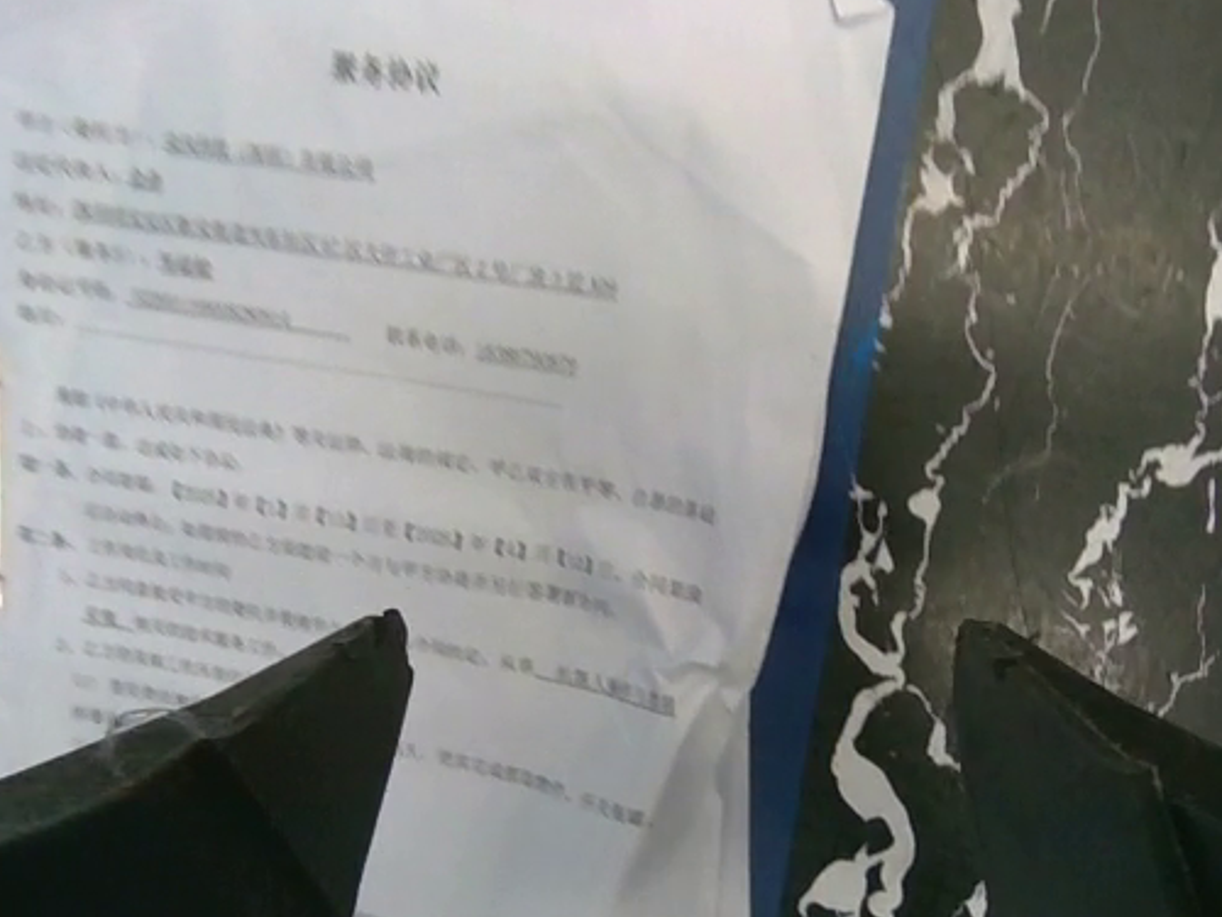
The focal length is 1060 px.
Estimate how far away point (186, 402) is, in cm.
25.0
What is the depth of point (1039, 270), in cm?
23.0
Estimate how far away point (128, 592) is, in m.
0.260
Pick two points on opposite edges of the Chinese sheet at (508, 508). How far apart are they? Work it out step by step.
True size ≈ 19.6 cm
Edges: (6, 508), (802, 508)
Size in the image = 802 - 6 = 796 px
